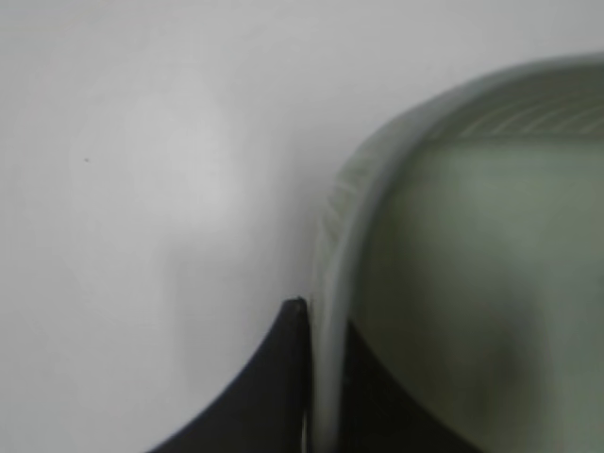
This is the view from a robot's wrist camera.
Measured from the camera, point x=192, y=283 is 7.9 inches away.
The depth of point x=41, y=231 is 7.7 inches.
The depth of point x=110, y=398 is 8.0 inches.
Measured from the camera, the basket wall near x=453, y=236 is 7.0 inches away.
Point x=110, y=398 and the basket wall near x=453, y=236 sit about 6.3 inches from each other.
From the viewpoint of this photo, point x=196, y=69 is 7.6 inches away.
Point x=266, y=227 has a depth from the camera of 7.9 inches.
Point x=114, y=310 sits 7.8 inches from the camera.
